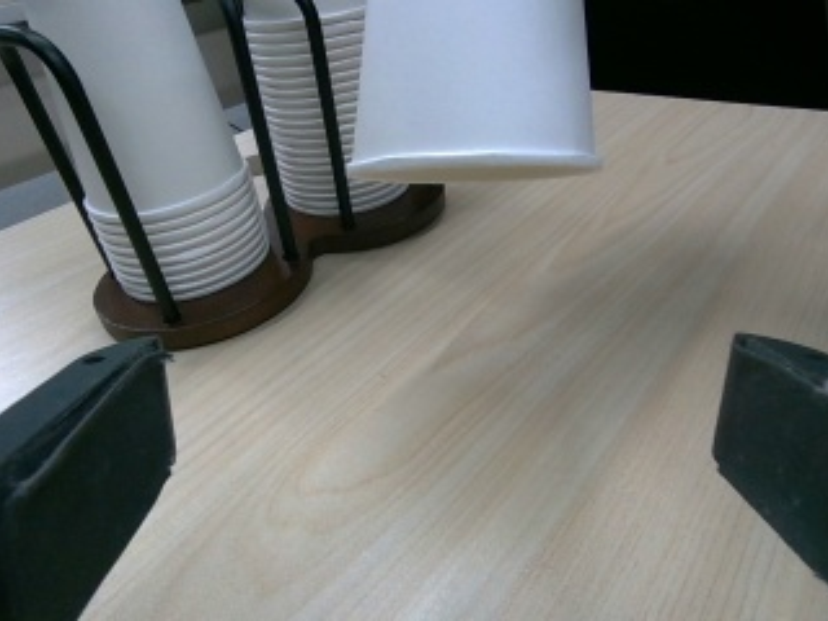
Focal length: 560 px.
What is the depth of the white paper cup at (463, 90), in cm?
15.5
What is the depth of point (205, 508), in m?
0.176
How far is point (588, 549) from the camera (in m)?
0.152
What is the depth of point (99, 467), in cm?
6.8
